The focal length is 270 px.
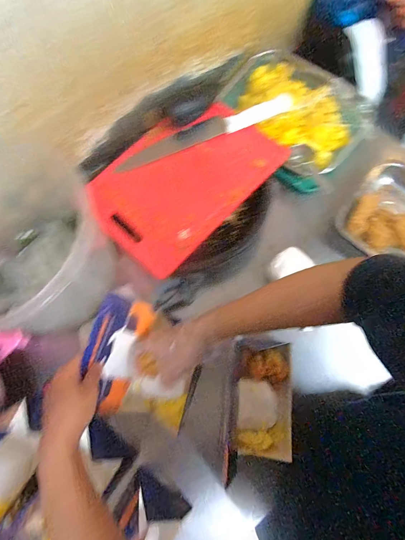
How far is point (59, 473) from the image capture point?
0.27m

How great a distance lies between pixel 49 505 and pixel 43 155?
48.6 centimetres

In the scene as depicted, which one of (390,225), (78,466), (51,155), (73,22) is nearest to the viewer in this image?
(78,466)

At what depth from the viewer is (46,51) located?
380mm

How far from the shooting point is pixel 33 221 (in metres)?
0.55

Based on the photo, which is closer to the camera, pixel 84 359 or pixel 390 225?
pixel 84 359

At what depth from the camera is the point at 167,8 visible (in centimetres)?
41.9

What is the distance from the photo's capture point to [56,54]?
0.39 metres

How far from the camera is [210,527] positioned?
0.43m

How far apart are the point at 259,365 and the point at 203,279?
0.598ft

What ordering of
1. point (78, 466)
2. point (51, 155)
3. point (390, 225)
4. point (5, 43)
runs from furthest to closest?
point (390, 225) > point (51, 155) > point (5, 43) > point (78, 466)

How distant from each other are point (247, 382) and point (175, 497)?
8.39 inches

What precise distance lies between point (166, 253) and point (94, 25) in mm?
348

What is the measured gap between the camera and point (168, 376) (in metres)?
0.37

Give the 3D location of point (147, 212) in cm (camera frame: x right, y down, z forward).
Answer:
(-9.9, -10.4, 49.5)

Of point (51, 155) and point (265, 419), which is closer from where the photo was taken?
point (265, 419)

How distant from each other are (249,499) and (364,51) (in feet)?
2.88

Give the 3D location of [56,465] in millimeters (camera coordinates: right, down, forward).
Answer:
(-144, 193, 271)

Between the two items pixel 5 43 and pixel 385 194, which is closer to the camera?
pixel 5 43

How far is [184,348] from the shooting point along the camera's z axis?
37.0 centimetres

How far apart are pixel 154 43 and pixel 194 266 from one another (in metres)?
0.38

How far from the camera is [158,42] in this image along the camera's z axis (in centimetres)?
45.2

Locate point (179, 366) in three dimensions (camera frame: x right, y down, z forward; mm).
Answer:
(-31, 130, 369)
